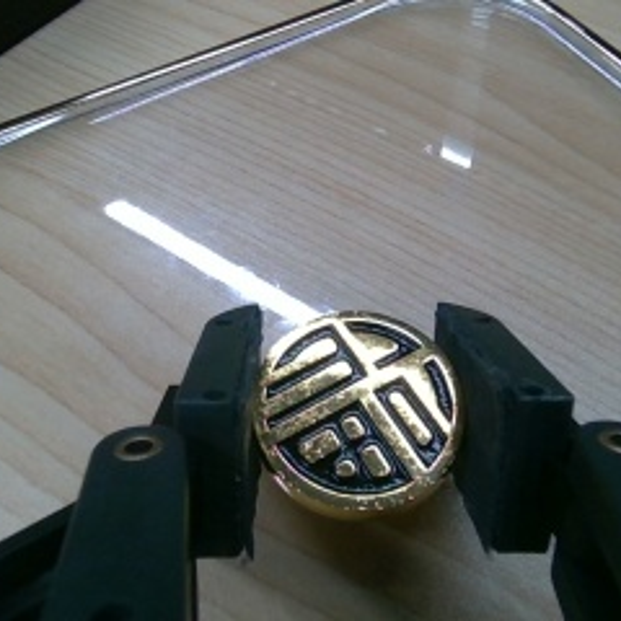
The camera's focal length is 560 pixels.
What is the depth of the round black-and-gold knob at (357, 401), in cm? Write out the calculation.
Actual span ≈ 3.0 cm
Edge pixels: (357, 314), (357, 516)
Span in pixels = 516 − 314 = 202 px
Depth = focal length × actual span / span in pixels = 560 × 3.0 / 202 = 8.3 cm
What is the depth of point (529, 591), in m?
0.10
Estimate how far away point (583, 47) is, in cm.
17.5
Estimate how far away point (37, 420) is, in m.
0.12
